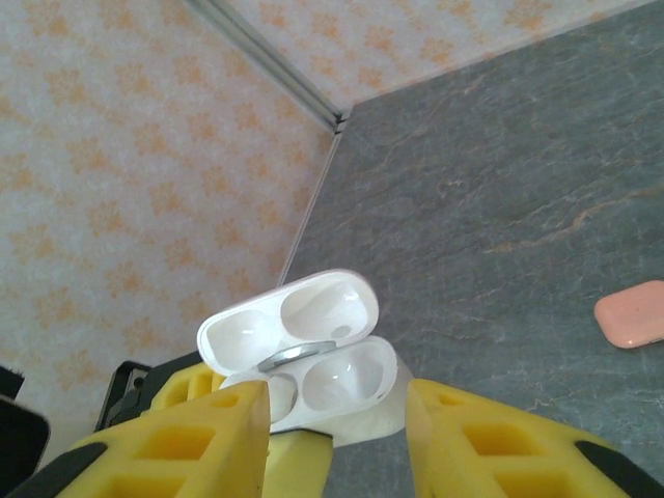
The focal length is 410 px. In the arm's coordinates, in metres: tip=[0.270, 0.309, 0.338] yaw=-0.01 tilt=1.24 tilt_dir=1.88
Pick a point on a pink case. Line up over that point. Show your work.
Pink case: at (631, 313)
Spot straight below the gripper: (378, 411)
Gap right in the picture: about 0.043 m
Gap up in the picture: about 0.124 m
Picture right, in the arm's axes = (cos(yaw), sin(yaw)) = (cos(-0.01), sin(-0.01)) = (1.000, -0.010)
Picture up, in the arm's axes = (-sin(yaw), cos(yaw)) = (0.010, 1.000)
Move = gap right * picture right + gap up * picture up = 0.043 * (1.000, -0.010) + 0.124 * (0.010, 1.000) = (0.044, 0.124) m
Target = tip + move = (0.270, 0.309) + (0.044, 0.124) = (0.314, 0.433) m
Length of the move = sqrt(0.044^2 + 0.124^2) = 0.132 m
Lined up already (within 0.02 m)? 0.132 >= 0.02, so no
